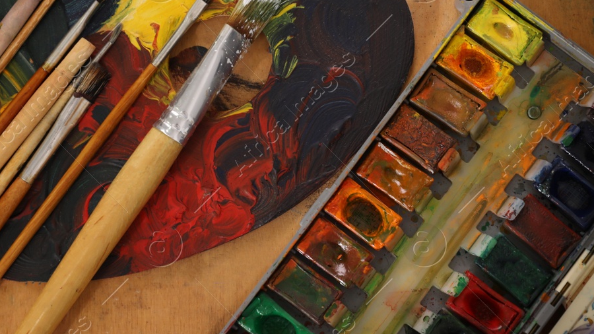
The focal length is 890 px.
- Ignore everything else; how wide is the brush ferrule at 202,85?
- 1.2 centimetres
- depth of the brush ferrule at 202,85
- 33.2 centimetres
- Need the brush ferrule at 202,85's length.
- 4.7 centimetres
